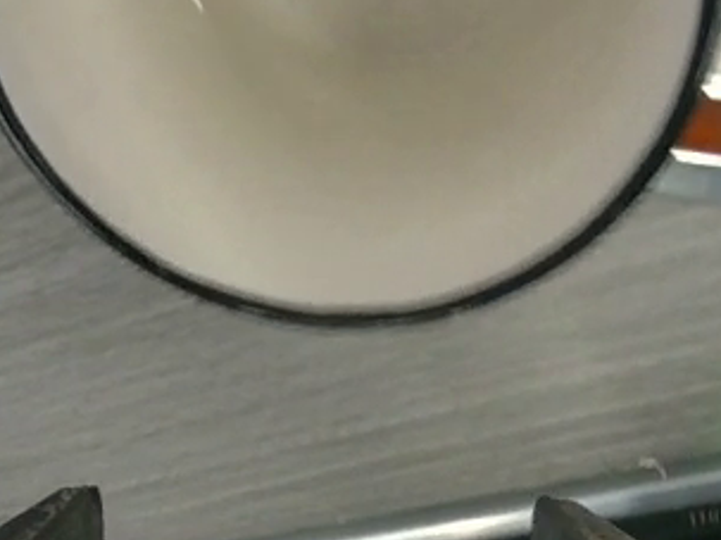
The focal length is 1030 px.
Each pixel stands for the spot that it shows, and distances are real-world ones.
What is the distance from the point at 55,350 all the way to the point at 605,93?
0.619 feet

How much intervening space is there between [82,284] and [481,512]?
0.128 m

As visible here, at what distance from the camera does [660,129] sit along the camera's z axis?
12.5cm

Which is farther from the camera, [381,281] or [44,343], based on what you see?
[44,343]

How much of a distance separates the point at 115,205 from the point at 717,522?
0.675ft

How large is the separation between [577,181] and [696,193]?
4.30 inches

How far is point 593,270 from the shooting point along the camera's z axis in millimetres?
246

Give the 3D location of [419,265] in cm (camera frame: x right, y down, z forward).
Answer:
(0.8, 0.0, 13.8)

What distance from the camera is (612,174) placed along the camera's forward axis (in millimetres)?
129

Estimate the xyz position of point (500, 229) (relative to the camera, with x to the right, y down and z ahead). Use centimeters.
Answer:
(1.8, -0.5, 13.6)

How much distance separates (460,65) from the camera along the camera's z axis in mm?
212

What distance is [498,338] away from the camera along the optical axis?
259 mm

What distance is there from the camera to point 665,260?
0.243 metres

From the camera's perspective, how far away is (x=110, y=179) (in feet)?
0.442

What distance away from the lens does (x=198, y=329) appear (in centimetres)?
26.9

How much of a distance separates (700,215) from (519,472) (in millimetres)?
89

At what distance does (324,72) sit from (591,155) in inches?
3.95

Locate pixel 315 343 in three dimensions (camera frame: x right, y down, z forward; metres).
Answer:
(-0.012, 0.020, 0.267)

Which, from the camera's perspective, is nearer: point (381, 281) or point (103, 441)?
point (381, 281)

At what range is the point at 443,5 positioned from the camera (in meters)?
0.215
